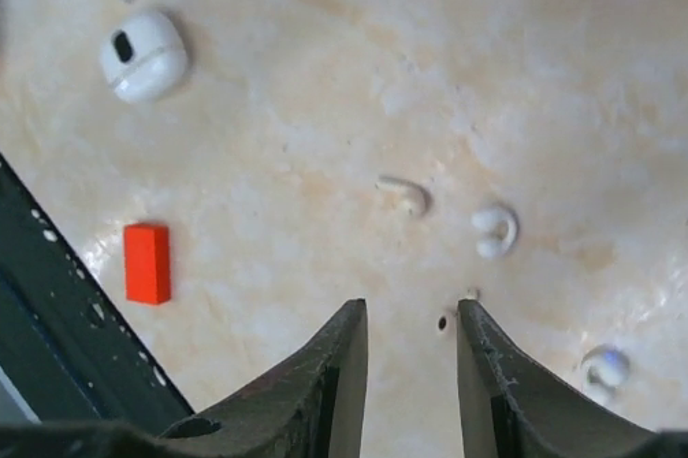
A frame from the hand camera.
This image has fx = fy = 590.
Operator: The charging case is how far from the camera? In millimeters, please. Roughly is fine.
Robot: approximately 334mm
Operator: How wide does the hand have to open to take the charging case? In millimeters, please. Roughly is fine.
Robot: approximately 51mm
